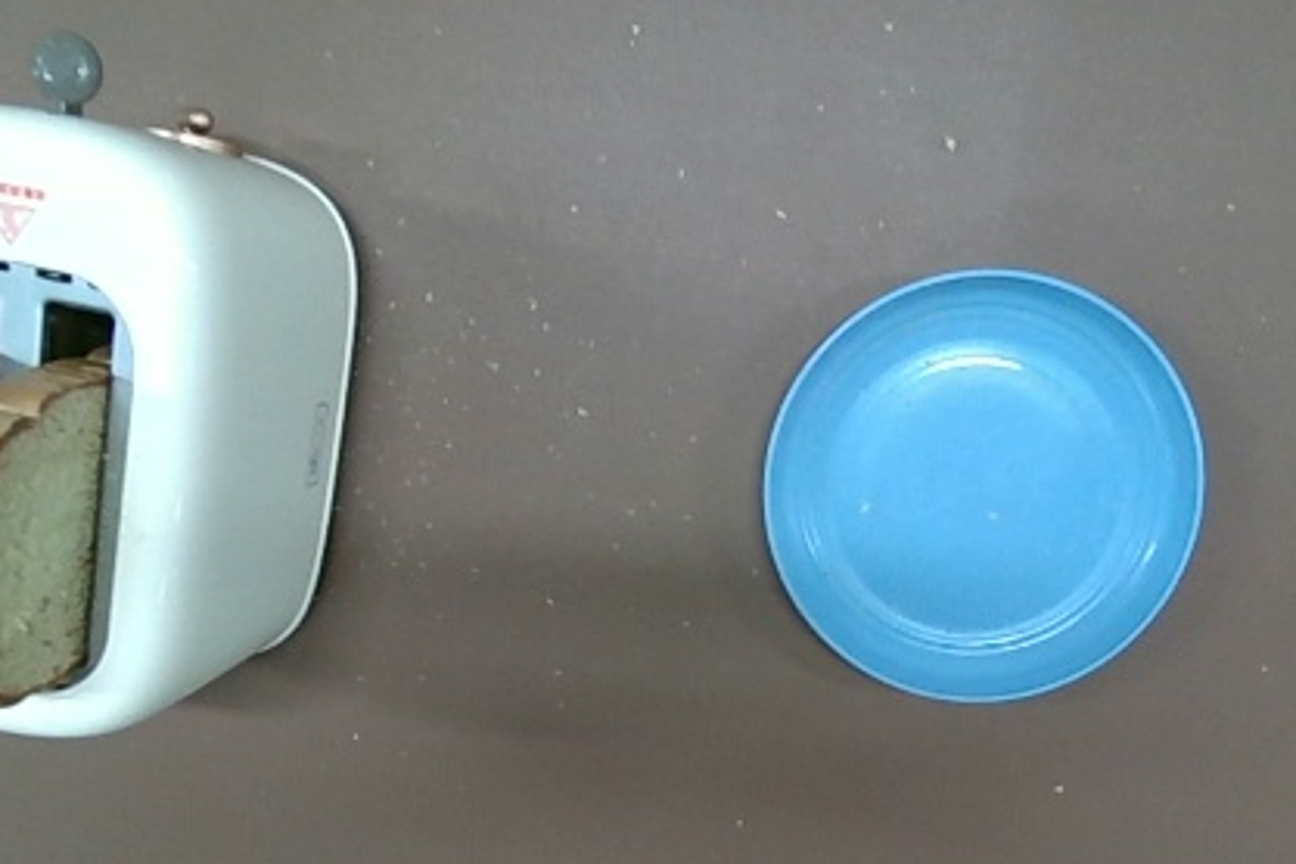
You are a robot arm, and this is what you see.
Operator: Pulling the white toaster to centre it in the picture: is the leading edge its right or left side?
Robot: Right.
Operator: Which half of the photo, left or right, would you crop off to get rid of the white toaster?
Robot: Left.
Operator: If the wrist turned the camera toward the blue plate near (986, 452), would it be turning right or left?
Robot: Right.
